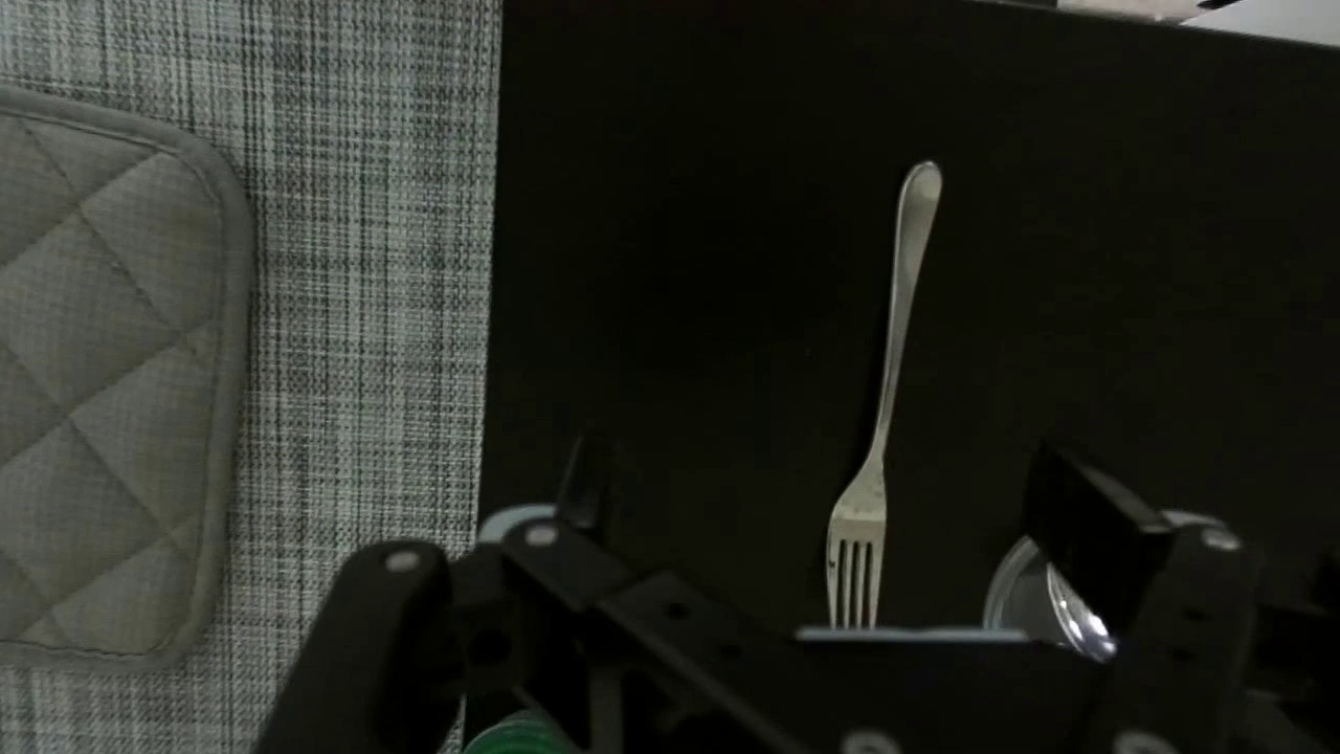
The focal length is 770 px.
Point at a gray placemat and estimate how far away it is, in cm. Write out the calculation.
Pixel: (123, 202)
Edges: (126, 115), (126, 669)
Size in pixels = 669 - 115 = 554 px
Real size ≈ 20.4 cm
Depth = focal length × real size / size in pixels = 770 × 20.4 / 554 = 28.4 cm
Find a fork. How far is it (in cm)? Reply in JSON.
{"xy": [858, 516], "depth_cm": 29.9}
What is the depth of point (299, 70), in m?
0.261
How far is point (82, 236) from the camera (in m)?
0.263
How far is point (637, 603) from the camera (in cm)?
9.2
